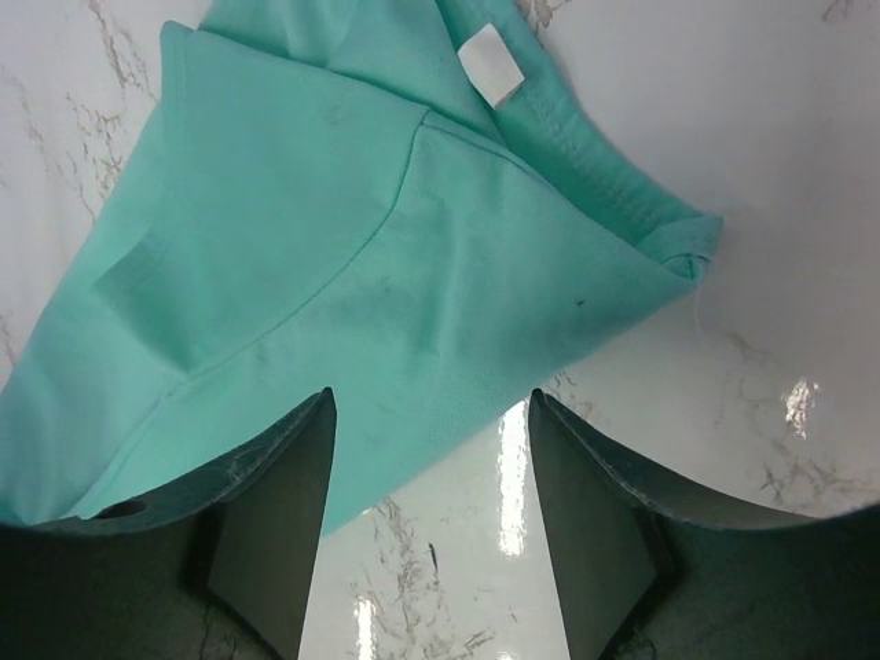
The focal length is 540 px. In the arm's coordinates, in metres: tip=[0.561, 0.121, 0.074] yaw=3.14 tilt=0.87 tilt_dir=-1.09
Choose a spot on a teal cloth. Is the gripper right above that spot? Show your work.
Teal cloth: at (325, 216)
Where the gripper would land: (503, 372)
Error right in the image ≈ -0.076 m
Error up in the image ≈ 0.058 m
Image right, in the arm's axes = (cos(yaw), sin(yaw)) = (cos(3.14), sin(3.14)) = (-1.000, 0.002)
Image up, in the arm's axes = (-sin(yaw), cos(yaw)) = (-0.002, -1.000)
Move = error right × image right + error up × image up = -0.076 × (-1.000, 0.002) + 0.058 × (-0.002, -1.000) = (0.076, -0.058) m
Goal = tip + move = (0.561, 0.121) + (0.076, -0.058) = (0.637, 0.063) m
Length of the move = √(0.076² + (-0.058)²) = 0.096 m
Lined up (within 0.02 m)? 0.096 ≥ 0.02, so no
